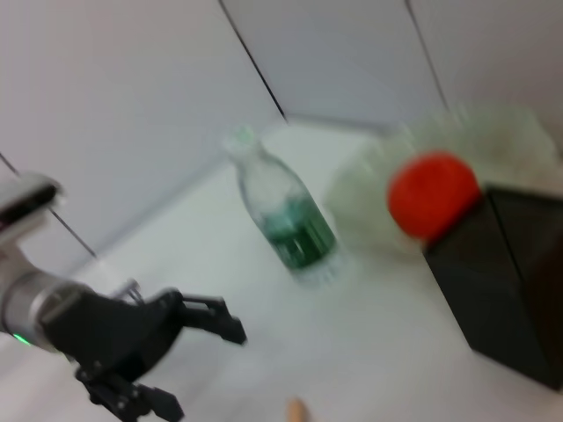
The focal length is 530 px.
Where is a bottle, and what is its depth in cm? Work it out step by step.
Pixel: (278, 201)
Endpoints: (256, 224), (306, 190)
Span in the image = sqrt((306 - 256)^2 + (224 - 190)^2) = 60 px
True span ≈ 5.8 cm
Depth = focal length * true span / span in the image = 530 * 5.8 / 60 = 51.2 cm
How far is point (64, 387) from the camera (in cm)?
62.7
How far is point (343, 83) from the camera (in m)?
0.74
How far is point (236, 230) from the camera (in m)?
0.73
